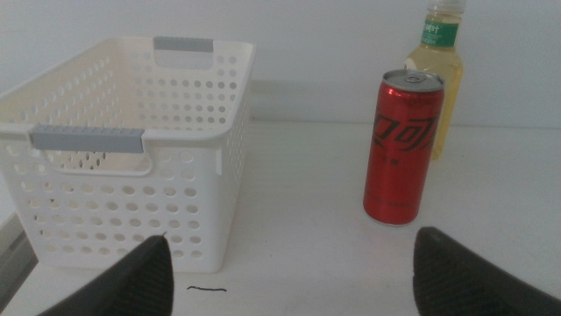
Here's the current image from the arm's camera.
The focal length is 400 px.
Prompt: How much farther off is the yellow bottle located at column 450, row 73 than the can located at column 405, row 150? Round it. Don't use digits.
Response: Eleven centimetres.

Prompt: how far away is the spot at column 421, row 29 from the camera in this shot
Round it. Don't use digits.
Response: Fifty-seven centimetres.

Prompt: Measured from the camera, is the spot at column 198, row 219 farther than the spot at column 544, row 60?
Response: No.

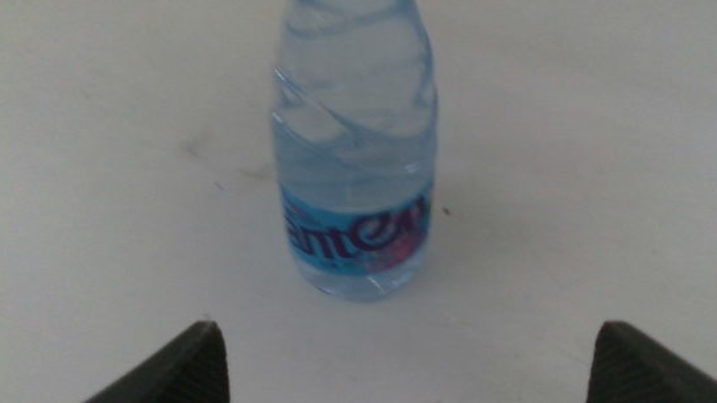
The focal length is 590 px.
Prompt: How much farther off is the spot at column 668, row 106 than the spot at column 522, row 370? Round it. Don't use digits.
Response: Thirteen centimetres.

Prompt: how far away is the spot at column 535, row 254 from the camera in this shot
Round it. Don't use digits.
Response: Twenty-eight centimetres.

